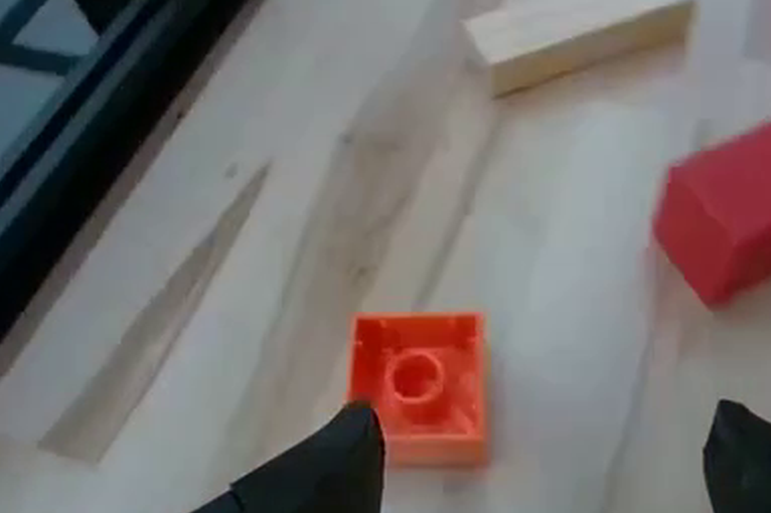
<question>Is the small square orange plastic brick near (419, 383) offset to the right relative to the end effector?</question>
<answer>no</answer>
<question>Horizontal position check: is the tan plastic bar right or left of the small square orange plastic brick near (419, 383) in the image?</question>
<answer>right</answer>
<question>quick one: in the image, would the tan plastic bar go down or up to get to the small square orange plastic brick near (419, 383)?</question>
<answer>down</answer>
